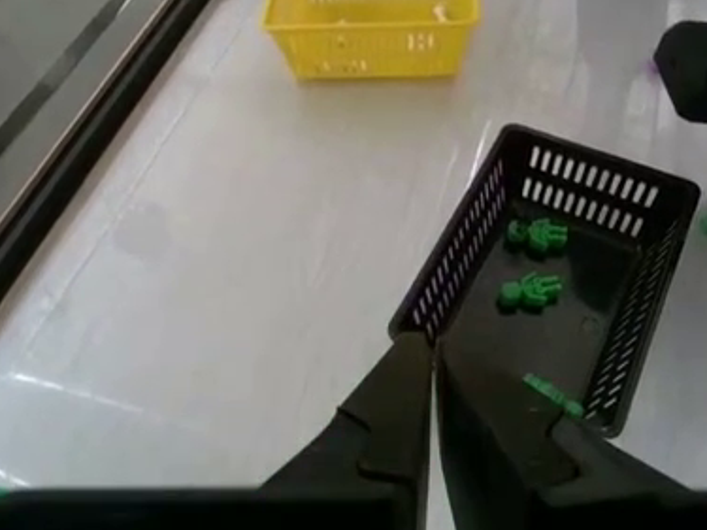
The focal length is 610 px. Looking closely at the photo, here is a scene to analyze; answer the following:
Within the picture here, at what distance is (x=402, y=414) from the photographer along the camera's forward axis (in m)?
0.074

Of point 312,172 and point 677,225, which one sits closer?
point 677,225

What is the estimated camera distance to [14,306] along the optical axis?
38.6 cm

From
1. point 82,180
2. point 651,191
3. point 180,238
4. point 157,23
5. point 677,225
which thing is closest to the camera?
point 677,225

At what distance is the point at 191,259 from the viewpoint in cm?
39.1

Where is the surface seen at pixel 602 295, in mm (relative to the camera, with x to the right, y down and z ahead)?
(142, 17, 344)

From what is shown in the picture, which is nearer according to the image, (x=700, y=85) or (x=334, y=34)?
(x=700, y=85)

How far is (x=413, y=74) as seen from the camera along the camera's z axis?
1.485 ft

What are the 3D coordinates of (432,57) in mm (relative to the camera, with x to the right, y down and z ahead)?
(58, -151, 439)

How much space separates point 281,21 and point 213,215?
15.8cm

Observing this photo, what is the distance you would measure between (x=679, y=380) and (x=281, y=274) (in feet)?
0.760

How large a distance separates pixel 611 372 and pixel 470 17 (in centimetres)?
26.4

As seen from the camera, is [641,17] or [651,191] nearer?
[651,191]

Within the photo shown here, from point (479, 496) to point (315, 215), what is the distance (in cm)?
33.2

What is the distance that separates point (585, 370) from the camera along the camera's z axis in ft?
1.054

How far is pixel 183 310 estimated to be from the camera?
0.372m

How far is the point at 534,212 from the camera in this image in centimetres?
37.6

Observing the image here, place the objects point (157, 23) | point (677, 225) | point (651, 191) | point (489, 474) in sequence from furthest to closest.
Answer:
1. point (157, 23)
2. point (651, 191)
3. point (677, 225)
4. point (489, 474)

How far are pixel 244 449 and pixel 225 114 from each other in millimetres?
254

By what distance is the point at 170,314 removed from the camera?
0.371 meters

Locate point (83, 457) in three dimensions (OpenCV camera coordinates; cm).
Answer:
(-14.3, 10.2, 32.9)

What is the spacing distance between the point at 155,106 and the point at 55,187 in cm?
9.9

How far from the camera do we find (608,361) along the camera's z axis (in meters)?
0.311
